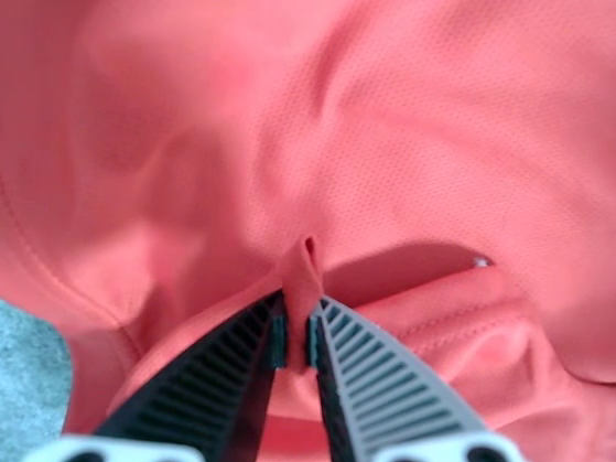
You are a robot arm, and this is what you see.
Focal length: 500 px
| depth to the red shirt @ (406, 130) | 5in |
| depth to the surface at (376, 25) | 5in |
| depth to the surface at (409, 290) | 6in |
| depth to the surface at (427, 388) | 4in |
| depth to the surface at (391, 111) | 5in |
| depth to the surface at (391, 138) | 5in |
